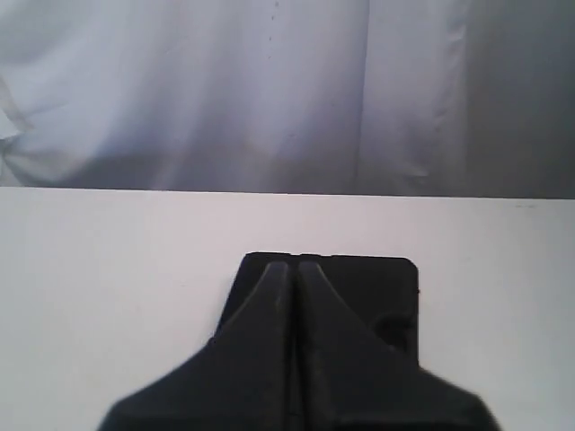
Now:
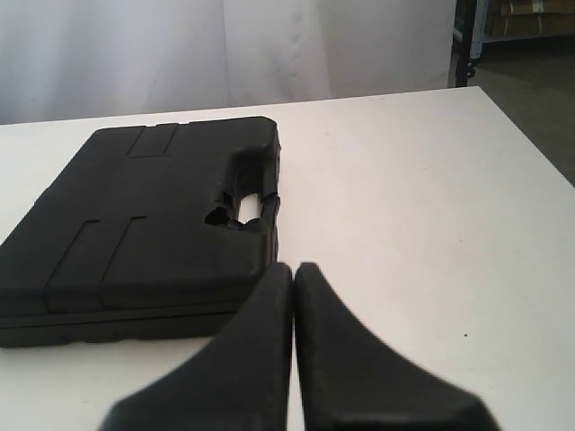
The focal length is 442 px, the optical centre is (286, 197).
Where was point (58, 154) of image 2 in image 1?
[206, 245]
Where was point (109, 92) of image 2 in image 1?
[242, 149]
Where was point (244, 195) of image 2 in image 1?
hidden
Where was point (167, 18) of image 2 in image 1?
[304, 89]
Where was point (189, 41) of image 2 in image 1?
[323, 110]
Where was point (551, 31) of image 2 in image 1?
out of view
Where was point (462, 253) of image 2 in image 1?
out of view
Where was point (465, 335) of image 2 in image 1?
out of view
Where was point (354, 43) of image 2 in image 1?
[502, 113]
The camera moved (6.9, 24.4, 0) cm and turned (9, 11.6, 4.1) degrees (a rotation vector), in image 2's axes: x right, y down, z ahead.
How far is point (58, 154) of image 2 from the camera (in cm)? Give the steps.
Same point in image 1: (206, 245)
Lens distortion: small
Corrected for the turn = (206, 245) rotated by (-9, -11.6, -4.1) degrees = (111, 332)
Disparity in y = 332 - 154 = 178 px
Pixels from centre = 332 - 197 = 135 px
Depth = (focal length * move down - pixels from centre * move ahead) / disparity = (442 * 24.4 - 135 * 0) / 178 = (10784.8 - 0) / 178 = 10784.8 / 178 = 60.6 cm
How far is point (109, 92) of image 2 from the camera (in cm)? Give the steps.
Same point in image 1: (242, 149)
Lens distortion: small
Corrected for the turn = (242, 149) rotated by (-9, -11.6, -4.1) degrees = (148, 225)
Disparity in y = 225 - 92 = 133 px
Pixels from centre = 225 - 197 = 28 px
Depth = (focal length * move down - pixels from centre * move ahead) / disparity = (442 * 24.4 - 28 * 0) / 133 = (10784.8 - 0) / 133 = 10784.8 / 133 = 81.1 cm
